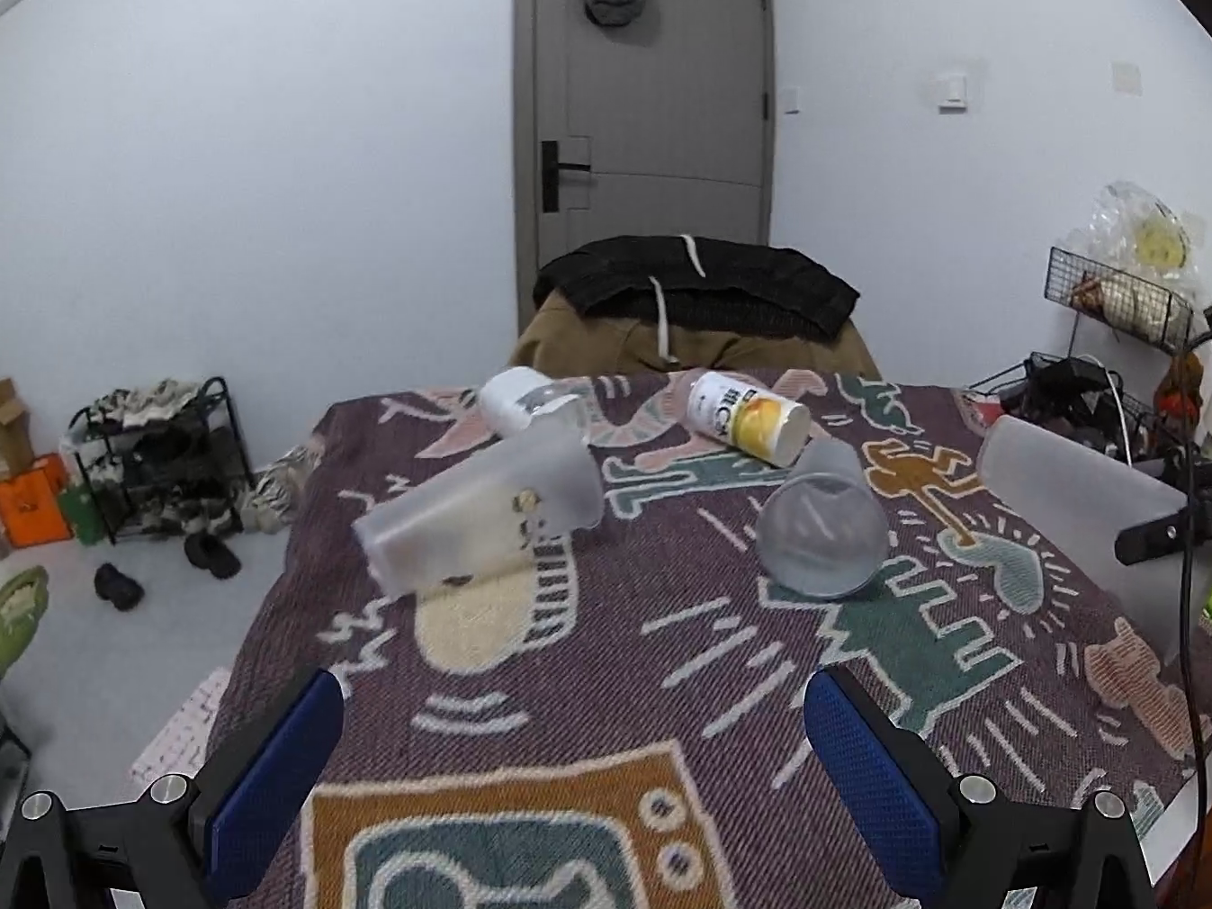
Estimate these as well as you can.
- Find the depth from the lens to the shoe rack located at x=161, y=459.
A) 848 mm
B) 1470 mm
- B
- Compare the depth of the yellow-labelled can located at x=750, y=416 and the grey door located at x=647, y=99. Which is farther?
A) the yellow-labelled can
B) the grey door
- B
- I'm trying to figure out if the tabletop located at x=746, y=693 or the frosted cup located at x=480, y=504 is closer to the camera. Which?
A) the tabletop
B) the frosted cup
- A
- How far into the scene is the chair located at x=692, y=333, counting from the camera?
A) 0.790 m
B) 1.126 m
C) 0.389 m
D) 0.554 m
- A
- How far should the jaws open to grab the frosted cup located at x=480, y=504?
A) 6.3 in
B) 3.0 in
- B
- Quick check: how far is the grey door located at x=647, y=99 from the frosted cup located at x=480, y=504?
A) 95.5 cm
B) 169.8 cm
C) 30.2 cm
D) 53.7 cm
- B
